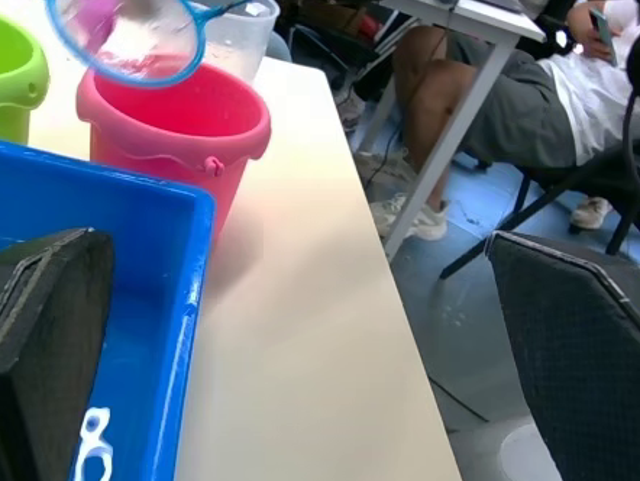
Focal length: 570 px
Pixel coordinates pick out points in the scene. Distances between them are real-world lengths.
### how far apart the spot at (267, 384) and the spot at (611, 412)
about 0.244m

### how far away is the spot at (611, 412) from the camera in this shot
about 0.071m

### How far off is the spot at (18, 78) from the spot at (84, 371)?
about 0.242m

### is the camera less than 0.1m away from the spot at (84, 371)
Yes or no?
yes

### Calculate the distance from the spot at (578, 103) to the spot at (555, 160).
about 0.135m

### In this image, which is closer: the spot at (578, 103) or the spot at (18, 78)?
the spot at (18, 78)

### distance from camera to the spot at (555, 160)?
about 1.441m

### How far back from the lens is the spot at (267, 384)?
about 0.299m

